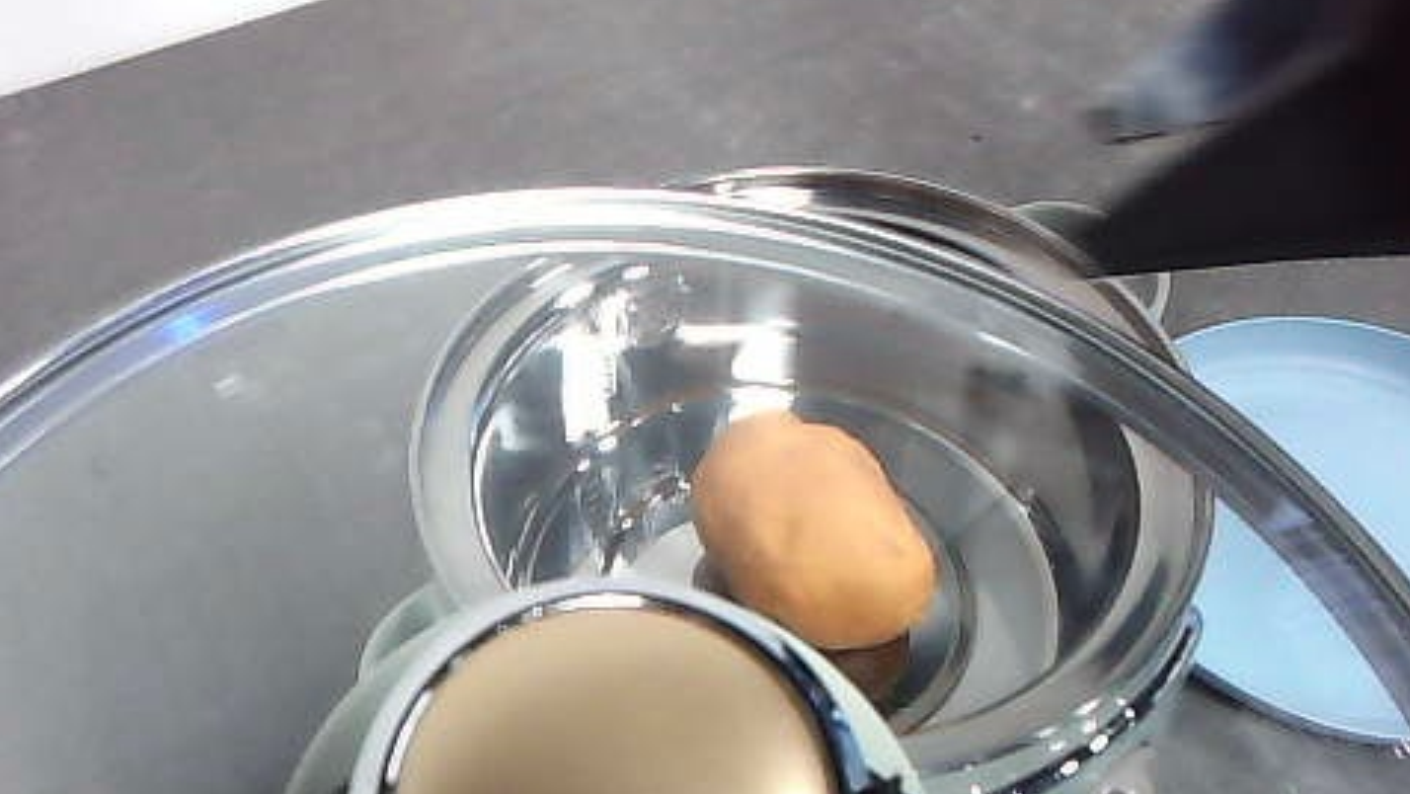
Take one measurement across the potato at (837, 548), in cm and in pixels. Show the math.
Actual size ≈ 9.3 cm
Opposite edges: (703, 457), (928, 611)
Apparent size = √((928 - 703)² + (611 - 457)²) = 273 px
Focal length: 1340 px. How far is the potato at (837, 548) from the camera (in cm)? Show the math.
Distance = focal length · actual size / apparent size = 1340 · 9.3 / 273 = 45.6 cm
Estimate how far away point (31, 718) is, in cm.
52.5
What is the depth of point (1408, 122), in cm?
21.7
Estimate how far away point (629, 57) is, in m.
0.757
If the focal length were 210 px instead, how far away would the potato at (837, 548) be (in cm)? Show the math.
Distance = focal length · actual size / apparent size = 210 · 9.3 / 273 = 7.2 cm
